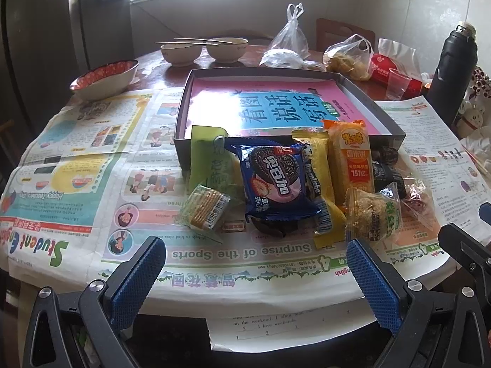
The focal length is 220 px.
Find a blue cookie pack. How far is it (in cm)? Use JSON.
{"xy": [271, 168], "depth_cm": 17.1}
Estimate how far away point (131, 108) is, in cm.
32.8
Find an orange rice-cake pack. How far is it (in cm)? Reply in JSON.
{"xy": [348, 145], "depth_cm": 20.4}
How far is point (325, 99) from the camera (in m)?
0.367
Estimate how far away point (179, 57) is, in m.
0.461
